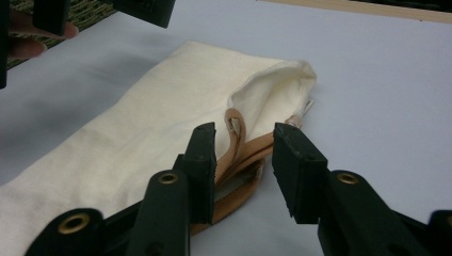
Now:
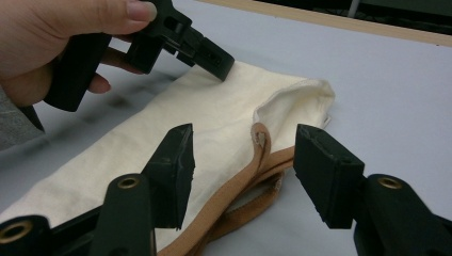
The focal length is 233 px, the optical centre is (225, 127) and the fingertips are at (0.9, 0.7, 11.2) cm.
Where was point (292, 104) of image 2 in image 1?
[271, 87]
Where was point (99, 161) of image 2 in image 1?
[68, 161]
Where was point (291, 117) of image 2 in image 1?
[271, 102]
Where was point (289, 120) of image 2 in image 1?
[269, 104]
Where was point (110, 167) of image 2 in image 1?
[80, 166]
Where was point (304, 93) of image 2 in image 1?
[283, 75]
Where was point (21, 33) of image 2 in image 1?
out of view
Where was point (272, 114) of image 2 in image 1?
[249, 99]
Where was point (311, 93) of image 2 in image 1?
[291, 75]
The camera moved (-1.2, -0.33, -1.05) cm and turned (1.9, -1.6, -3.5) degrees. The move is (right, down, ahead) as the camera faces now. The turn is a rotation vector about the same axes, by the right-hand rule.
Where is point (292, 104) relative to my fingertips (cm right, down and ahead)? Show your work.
In image 1: (271, 87)
Lens distortion: small, but there's too little parallax to triangulate reliably
Estimated depth ≈ 18.6 cm
Right of the camera = (x - centre x) × depth / focal length = (292 - 225) × 18.6 / 233 = 5.3 cm
Down from the camera = (y - centre y) × depth / focal length = (104 - 127) × 18.6 / 233 = -1.8 cm
Offset = (right, down, depth) - fingertips = (5.3, -1.8, 18.6) - (0.9, 0.7, 11.2) = (4.4, -2.5, 7.4) cm
Between the fingers? no
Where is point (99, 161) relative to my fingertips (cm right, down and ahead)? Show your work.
In image 1: (68, 161)
Lens distortion: small
Without the rotation = (68, 161) rotated by (-1.9, 1.6, 3.5) degrees = (75, 159)
Shift in x = 75 - 99 = -24 px
Pixels from centre = 75 - 225 = -150 px
Depth = (focal length × move right - pixels from centre × move ahead) / shift = (233 × (-1.2) - (-150) × (-1.05)) / (-24) = (-279.6 - 157.5) / (-24) = -437.1 / (-24) = 18.2 cm
Right of the camera = (x - centre x) × depth / focal length = (99 - 225) × 18.2 / 233 = -9.8 cm
Down from the camera = (y - centre y) × depth / focal length = (161 - 127) × 18.2 / 233 = 2.7 cm
Offset = (right, down, depth) - fingertips = (-9.8, 2.7, 18.2) - (0.9, 0.7, 11.2) = (-10.7, 2.0, 7.0) cm
Between the fingers? no
